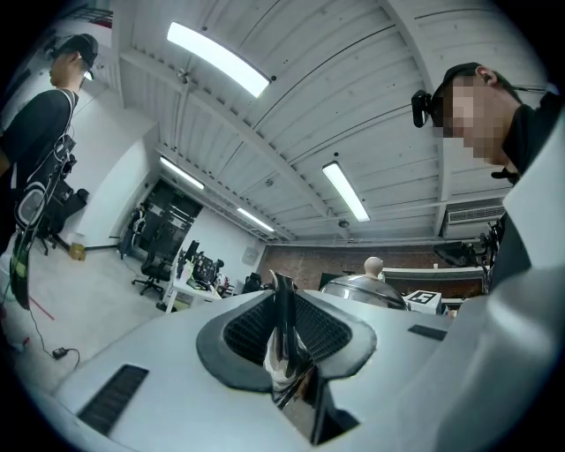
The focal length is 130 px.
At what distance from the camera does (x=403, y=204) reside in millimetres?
1885

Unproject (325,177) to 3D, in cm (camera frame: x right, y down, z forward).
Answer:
(69.2, -80.9, 211.1)

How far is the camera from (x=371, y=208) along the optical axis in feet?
7.671

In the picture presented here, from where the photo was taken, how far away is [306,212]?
3.303m

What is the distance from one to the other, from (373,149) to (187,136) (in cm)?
325.9

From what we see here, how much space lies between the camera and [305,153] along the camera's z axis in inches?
71.40

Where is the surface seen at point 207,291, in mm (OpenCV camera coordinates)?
(-989, 857, 1506)

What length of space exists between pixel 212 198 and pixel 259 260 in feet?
9.777

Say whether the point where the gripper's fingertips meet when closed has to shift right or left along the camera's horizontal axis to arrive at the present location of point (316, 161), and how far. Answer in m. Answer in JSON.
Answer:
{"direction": "right", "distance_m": 0.490}

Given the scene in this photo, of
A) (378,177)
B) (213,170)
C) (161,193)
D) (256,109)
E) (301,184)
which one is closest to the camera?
(256,109)

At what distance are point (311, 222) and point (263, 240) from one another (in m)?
2.515

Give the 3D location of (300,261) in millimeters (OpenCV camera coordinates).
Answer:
(546, 1164, 4256)

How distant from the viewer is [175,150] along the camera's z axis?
2504mm

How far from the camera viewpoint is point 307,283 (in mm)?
3661

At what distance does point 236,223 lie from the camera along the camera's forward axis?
4802 millimetres

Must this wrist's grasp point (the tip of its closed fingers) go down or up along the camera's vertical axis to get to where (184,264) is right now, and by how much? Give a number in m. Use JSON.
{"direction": "down", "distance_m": 0.489}

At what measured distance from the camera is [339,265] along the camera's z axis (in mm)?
3275

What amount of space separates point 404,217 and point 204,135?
4.140 m

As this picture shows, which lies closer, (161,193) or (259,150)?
(259,150)

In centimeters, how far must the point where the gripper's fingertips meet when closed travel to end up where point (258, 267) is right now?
535.5

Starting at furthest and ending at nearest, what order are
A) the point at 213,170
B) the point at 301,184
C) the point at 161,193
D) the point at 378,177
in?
the point at 161,193 > the point at 213,170 > the point at 301,184 > the point at 378,177

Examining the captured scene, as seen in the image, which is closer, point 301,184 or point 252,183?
point 301,184

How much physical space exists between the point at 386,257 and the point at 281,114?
3335 millimetres

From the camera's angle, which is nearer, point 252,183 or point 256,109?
point 256,109

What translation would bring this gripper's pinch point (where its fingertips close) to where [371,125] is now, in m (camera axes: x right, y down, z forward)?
(0.976, -1.188, 1.028)

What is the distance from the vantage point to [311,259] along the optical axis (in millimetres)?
4026

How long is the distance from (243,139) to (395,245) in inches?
140.20
